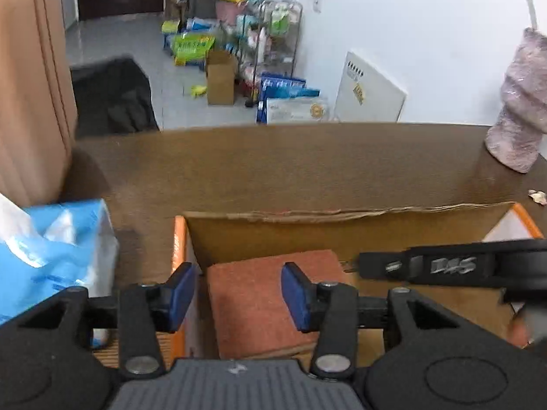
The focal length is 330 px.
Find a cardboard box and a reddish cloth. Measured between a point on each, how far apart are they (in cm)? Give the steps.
Cardboard box: pixel (219, 62), depth ≈ 192.5 cm
Reddish cloth: pixel (253, 324), depth ≈ 19.3 cm
Gap across the image ≈ 88.9 cm
Depth gap = 192.5 − 19.3 = 173.2 cm
Total distance = √(gap across the image² + depth gap²) = √(88.9² + 173.2²) = 194.7 cm
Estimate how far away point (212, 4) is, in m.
2.405
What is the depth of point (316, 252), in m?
0.241
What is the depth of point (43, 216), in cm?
19.5
